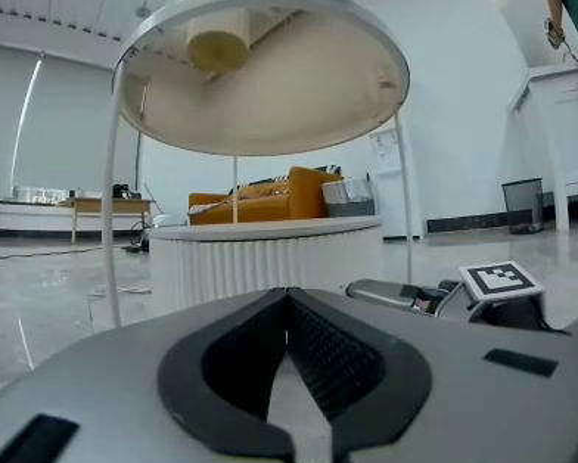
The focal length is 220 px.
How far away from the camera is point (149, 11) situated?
131.6cm

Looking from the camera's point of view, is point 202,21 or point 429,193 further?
point 429,193

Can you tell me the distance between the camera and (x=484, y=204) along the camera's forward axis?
50.45 inches

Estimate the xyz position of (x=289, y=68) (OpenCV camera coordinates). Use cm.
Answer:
(0.2, -23.6, 26.9)

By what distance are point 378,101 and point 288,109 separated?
0.560ft

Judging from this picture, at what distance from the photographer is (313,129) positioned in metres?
0.45

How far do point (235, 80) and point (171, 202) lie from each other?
3.01 m

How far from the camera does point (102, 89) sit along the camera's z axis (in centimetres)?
200.7

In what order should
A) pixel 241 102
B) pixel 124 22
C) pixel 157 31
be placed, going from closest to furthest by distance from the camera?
pixel 157 31 < pixel 241 102 < pixel 124 22

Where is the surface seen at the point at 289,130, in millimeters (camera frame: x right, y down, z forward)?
(2, -219, 451)

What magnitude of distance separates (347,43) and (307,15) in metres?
0.07

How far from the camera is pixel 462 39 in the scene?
104.1 centimetres

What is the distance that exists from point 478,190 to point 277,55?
1705 mm

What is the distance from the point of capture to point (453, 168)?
1358 mm

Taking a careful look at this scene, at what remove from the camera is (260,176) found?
2498mm

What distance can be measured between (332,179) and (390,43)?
5.064 feet

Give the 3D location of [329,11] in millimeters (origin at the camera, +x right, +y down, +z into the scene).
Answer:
(41, -202, 143)

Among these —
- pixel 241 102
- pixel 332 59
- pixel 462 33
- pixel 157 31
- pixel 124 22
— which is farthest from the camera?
pixel 124 22

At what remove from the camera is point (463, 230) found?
1371 mm

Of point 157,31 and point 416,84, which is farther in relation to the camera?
point 416,84

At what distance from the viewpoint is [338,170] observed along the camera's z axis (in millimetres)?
1892

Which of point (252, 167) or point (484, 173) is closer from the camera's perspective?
point (484, 173)

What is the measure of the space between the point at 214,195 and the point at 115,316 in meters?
2.42
